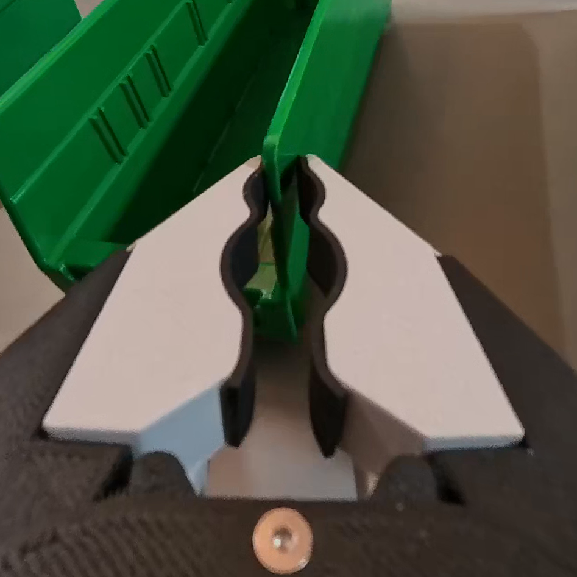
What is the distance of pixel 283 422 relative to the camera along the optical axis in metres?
0.19

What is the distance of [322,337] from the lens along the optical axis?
0.08 meters

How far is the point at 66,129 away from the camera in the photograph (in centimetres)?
16.7

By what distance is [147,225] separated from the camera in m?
0.22

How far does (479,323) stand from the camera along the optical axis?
0.269 ft

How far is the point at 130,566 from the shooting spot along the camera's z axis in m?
0.05

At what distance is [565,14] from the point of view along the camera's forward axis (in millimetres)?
282

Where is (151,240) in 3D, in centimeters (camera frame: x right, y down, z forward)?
(-2.7, -1.1, 9.7)

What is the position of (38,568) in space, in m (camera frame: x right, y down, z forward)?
(-0.024, 0.026, 0.053)

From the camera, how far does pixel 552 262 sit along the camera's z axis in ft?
0.65

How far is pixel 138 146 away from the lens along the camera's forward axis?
0.663ft

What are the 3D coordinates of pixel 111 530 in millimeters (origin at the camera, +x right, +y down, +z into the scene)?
(-18, 24, 56)
